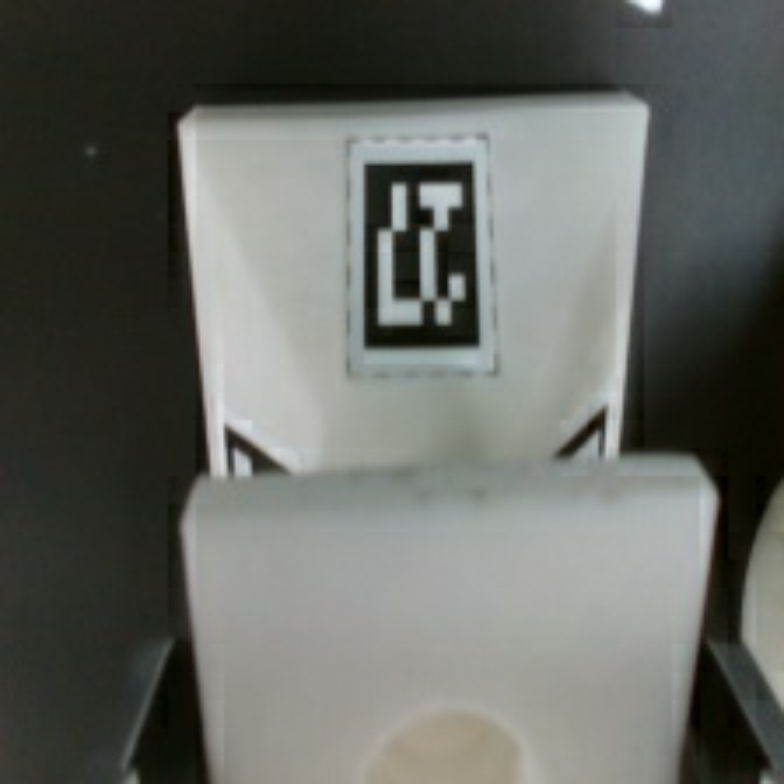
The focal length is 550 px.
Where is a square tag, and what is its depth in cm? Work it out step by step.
Position in the image: (421, 278)
Edges: (351, 255), (488, 255)
Apparent size = 488 - 351 = 137 px
True size ≈ 2.4 cm
Depth = focal length * true size / apparent size = 550 * 2.4 / 137 = 9.6 cm
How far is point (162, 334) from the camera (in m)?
0.119
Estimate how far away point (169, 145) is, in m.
0.111
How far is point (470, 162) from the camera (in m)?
0.096
